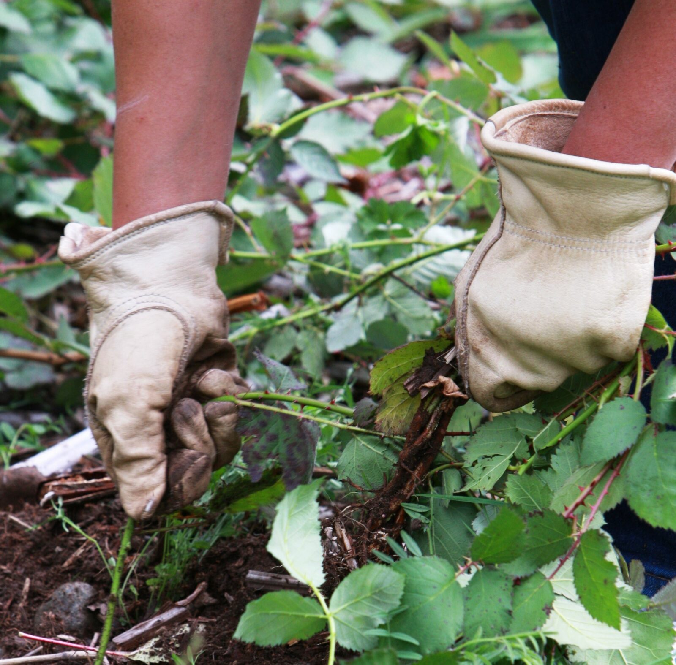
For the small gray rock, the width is 1.7 inches.
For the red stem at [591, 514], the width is 0.1 inches.
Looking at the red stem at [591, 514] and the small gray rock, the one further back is the small gray rock.
